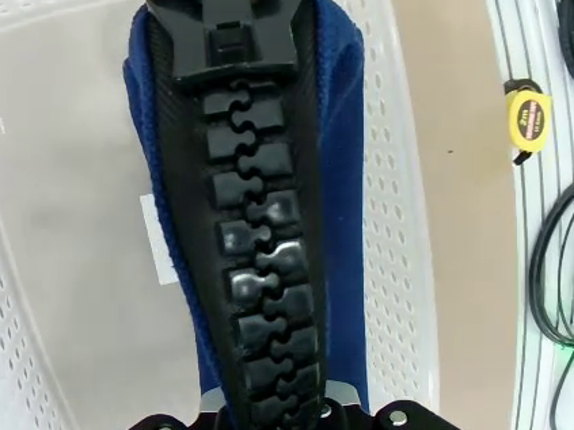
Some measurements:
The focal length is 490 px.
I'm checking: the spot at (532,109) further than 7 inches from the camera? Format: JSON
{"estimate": true}
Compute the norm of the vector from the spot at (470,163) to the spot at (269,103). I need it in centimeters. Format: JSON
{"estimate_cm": 25.4}
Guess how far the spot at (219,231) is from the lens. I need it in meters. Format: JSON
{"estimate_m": 0.075}
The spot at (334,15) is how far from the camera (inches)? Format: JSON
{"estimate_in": 4.0}
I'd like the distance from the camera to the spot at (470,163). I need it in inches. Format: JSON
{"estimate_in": 11.8}
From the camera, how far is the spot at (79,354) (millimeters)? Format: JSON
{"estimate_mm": 249}
